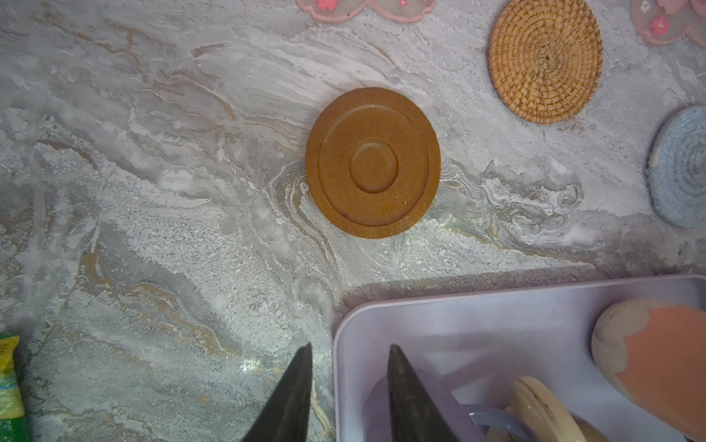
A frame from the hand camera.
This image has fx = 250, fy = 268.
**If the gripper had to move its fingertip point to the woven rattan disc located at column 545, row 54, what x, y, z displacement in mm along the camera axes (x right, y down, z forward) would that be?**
[169, -182, 119]

